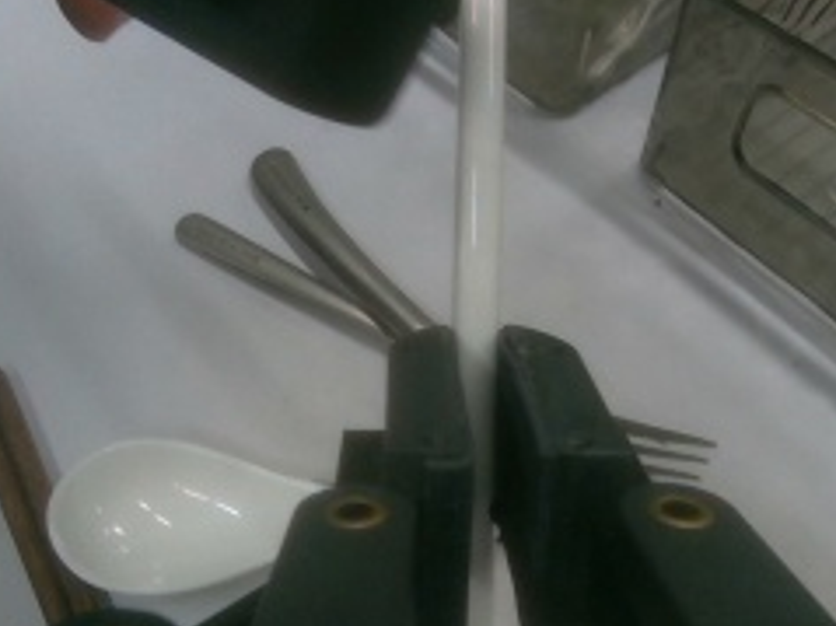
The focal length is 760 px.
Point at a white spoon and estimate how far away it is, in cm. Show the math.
Position in the image: (169, 515)
Edge pixels: (183, 445), (183, 589)
Size in the image = 589 - 445 = 144 px
Actual size ~ 3.8 cm
Distance from the camera = focal length * actual size / size in the image = 760 * 3.8 / 144 = 20.1 cm
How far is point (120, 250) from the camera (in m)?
0.268
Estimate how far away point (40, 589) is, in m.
0.206
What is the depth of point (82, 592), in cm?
20.6
